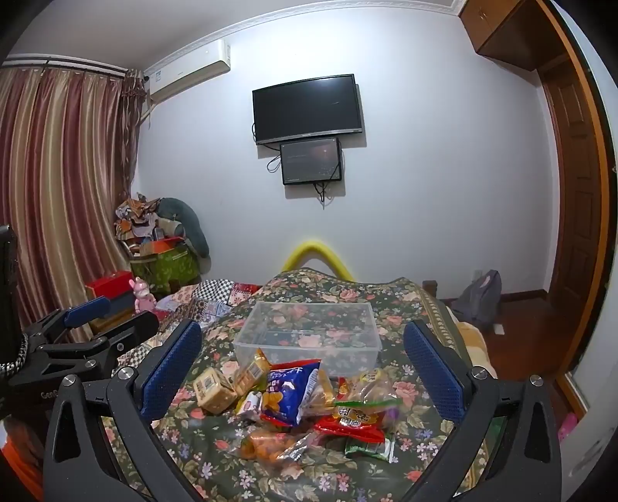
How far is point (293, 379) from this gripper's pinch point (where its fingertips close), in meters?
0.197

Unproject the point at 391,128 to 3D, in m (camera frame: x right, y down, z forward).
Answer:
(0.585, -0.839, 1.327)

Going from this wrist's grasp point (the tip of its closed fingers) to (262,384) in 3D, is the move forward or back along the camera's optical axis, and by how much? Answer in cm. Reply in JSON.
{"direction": "forward", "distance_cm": 19.9}

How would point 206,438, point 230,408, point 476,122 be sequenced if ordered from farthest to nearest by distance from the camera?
point 476,122, point 230,408, point 206,438

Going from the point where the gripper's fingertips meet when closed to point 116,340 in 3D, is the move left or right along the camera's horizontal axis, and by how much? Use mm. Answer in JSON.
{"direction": "left", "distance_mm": 111}

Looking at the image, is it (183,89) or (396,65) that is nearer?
(396,65)

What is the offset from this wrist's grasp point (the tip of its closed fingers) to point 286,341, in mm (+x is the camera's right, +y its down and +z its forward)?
(-36, 150, 370)

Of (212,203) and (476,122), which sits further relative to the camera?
(212,203)

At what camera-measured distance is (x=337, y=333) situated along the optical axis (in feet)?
1.703

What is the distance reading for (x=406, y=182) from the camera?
1408 mm

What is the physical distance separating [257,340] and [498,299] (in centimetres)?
154.7

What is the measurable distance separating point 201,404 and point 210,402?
1.7 centimetres

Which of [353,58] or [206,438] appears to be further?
[353,58]

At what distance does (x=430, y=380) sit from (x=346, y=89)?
1650 mm

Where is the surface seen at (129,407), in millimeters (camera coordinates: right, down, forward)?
(-52, 45, 46)

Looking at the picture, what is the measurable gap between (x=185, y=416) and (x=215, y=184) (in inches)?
67.44

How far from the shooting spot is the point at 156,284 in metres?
1.537

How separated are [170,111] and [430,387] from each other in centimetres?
241.6

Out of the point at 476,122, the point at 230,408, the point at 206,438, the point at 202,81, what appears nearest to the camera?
the point at 206,438

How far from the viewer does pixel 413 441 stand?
0.231 metres

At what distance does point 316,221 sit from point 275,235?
31.7 cm

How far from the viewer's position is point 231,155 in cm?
162.6

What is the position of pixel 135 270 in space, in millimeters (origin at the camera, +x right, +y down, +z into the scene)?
(-1296, 110, 1538)

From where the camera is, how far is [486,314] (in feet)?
3.635

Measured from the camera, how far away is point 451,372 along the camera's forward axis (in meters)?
0.066

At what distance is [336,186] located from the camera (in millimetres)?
1529

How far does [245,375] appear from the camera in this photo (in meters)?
0.346
